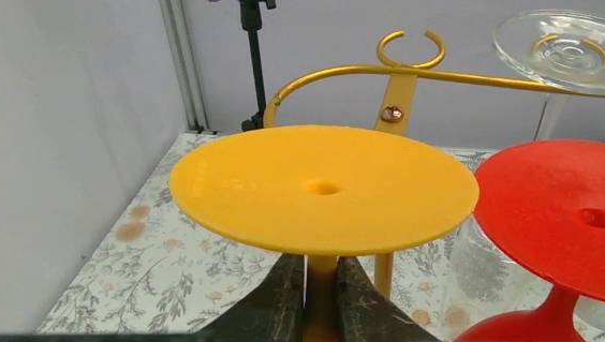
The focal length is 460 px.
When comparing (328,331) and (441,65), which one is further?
(441,65)

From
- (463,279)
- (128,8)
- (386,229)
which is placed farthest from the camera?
(128,8)

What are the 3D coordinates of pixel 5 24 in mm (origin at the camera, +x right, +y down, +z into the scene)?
(-287, -141, 469)

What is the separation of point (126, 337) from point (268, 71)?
0.800m

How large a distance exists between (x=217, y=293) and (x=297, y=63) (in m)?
0.421

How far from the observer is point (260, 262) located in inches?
22.67

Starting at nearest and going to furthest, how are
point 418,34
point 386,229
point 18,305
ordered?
point 386,229 < point 18,305 < point 418,34

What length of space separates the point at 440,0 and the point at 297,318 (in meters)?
0.688

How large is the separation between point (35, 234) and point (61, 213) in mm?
45

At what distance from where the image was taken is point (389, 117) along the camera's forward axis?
0.619 ft

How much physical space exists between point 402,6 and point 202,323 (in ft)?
1.748

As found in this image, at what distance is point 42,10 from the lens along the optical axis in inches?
20.20

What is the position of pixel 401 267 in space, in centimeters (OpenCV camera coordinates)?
(12.2, 11.9, 55.3)

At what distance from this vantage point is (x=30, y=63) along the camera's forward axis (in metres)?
0.500

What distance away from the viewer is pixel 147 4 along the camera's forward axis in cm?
72.1

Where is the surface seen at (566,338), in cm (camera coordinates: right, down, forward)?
(9.3, 5.9, 15.3)

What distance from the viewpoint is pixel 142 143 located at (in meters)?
0.726

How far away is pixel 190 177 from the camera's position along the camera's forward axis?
11.4cm

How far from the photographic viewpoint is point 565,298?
0.489 ft

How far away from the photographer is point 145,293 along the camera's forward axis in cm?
54.8

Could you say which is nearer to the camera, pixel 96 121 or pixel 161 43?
pixel 96 121

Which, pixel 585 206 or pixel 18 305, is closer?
pixel 585 206

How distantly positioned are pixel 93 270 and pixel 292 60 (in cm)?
44.8
